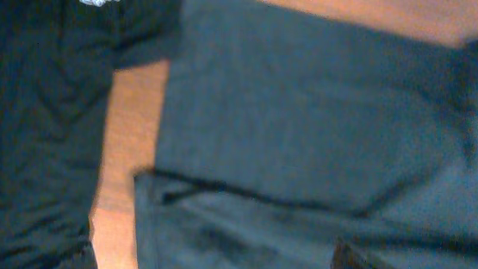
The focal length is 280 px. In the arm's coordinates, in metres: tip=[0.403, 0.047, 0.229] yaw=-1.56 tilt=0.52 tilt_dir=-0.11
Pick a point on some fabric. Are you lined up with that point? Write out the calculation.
Fabric: pixel (323, 136)
Spot straight below the gripper: (201, 196)
Gap right in the picture ≈ 0.158 m
Gap up in the picture ≈ 0.076 m
Picture right, in the arm's axes = (cos(yaw), sin(yaw)) = (cos(-1.56), sin(-1.56)) = (0.011, -1.000)
Picture up, in the arm's axes = (-sin(yaw), cos(yaw)) = (1.000, 0.011)
Move = gap right × picture right + gap up × picture up = 0.158 × (0.011, -1.000) + 0.076 × (1.000, 0.011) = (0.078, -0.157) m
New position = tip + move = (0.403, 0.047) + (0.078, -0.157) = (0.481, -0.110) m
Length of the move = √(0.078² + (-0.157)²) = 0.175 m
Lined up (within 0.02 m)? 0.175 ≥ 0.02, so no
